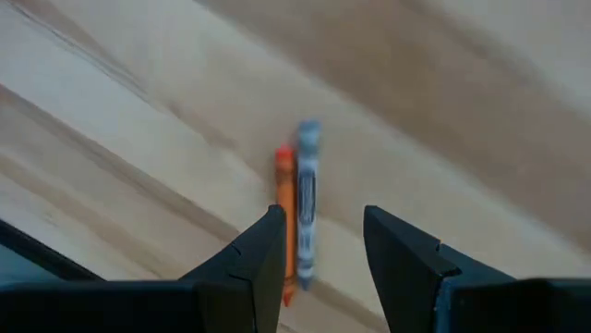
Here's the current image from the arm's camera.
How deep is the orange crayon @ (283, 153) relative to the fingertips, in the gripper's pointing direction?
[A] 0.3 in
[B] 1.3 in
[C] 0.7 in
B
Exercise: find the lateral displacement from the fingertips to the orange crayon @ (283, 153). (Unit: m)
left by 0.018 m
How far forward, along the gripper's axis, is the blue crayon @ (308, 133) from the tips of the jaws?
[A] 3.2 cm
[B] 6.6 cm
A
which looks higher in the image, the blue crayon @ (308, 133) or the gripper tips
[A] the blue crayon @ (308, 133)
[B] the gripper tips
A
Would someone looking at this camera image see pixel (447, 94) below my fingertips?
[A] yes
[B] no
B
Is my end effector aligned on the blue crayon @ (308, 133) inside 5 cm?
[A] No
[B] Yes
B
